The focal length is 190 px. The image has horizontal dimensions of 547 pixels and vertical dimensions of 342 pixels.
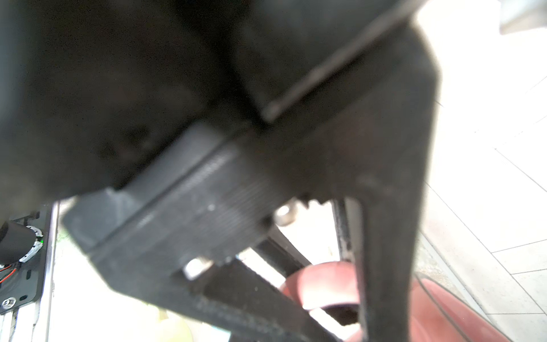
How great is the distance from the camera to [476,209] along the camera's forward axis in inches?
14.13

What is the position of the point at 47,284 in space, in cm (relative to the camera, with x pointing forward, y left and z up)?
(33.5, 38.1, -16.2)

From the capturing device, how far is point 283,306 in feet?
0.189

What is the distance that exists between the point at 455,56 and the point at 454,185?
0.717 feet

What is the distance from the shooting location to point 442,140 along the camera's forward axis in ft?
1.237

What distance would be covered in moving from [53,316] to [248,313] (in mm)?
471

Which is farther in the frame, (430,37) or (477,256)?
(477,256)

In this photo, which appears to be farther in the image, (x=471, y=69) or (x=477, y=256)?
(x=477, y=256)

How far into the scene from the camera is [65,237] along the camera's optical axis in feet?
1.227

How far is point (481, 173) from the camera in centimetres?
33.8

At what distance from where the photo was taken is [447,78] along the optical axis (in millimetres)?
345

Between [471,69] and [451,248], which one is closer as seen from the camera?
[471,69]

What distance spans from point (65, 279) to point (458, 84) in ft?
2.513

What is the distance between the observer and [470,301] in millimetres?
387

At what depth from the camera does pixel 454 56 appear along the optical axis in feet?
1.075

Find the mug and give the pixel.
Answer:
(443, 319)

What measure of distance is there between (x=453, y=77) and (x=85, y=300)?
2.417ft

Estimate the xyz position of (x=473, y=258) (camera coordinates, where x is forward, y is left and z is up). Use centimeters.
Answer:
(38.4, -42.3, -13.7)
